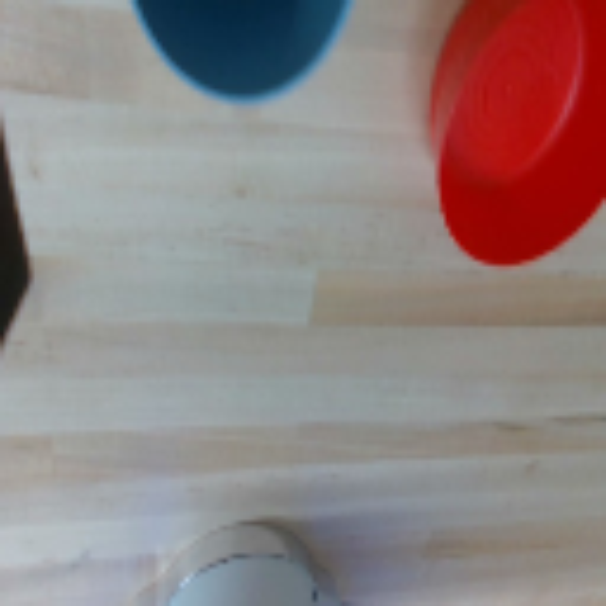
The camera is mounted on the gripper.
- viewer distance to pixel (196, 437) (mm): 428
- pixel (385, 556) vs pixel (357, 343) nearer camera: pixel (357, 343)
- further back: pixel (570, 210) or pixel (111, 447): pixel (111, 447)
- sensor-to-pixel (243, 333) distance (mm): 391
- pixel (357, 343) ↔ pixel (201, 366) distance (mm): 110
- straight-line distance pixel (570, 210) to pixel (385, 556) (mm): 306
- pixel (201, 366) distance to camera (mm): 397
